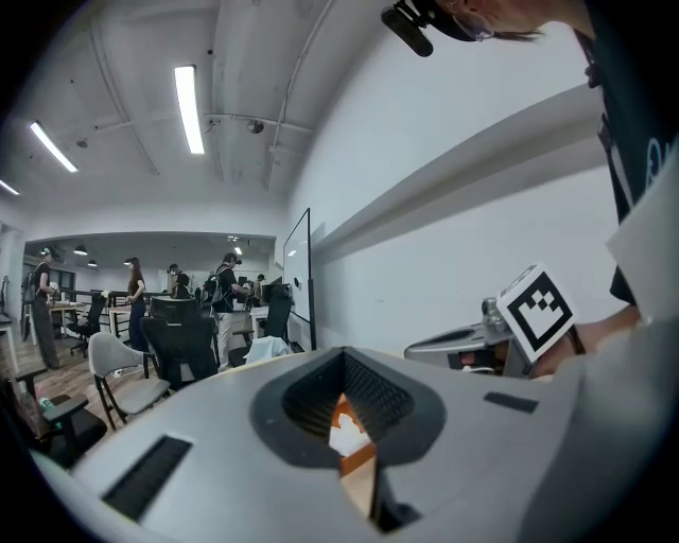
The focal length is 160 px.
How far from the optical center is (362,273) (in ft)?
3.563

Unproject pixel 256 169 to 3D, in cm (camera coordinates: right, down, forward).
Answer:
(-153.5, -185.9, 245.3)

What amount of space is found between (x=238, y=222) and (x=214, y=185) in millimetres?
943

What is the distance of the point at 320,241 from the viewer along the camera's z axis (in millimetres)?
1345

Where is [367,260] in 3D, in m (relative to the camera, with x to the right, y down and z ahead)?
(0.181, -0.065, 1.037)

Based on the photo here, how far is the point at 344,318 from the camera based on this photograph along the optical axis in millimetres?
1282

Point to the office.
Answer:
(106,278)

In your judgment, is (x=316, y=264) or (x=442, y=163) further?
(x=316, y=264)

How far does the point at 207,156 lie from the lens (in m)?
1.942

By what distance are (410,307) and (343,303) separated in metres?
0.666

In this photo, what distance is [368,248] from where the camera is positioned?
3.368ft

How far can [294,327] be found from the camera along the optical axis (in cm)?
284.8

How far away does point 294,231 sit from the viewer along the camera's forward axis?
164.5cm

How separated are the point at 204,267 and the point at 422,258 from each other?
5.337m

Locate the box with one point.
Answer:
[359, 462]

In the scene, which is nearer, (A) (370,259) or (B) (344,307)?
(A) (370,259)

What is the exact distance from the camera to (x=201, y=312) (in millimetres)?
846

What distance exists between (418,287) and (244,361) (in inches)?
60.57

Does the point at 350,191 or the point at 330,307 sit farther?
the point at 330,307
